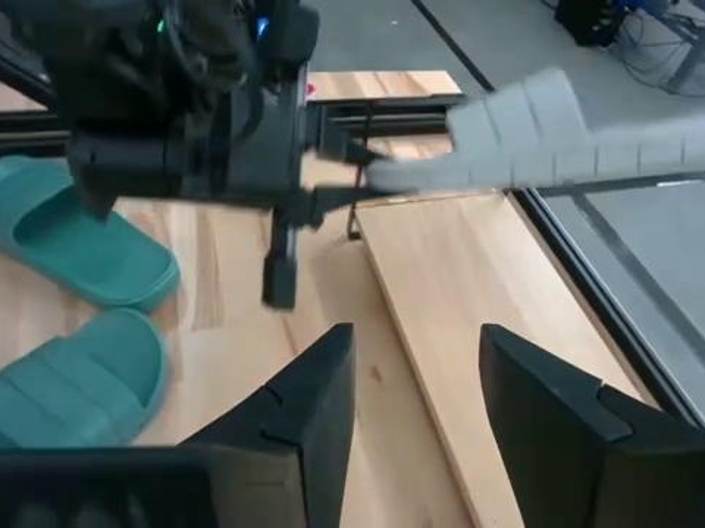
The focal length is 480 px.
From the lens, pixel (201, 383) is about 439mm away.
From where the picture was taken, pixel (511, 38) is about 3076mm away.
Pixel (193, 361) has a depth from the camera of 452mm.
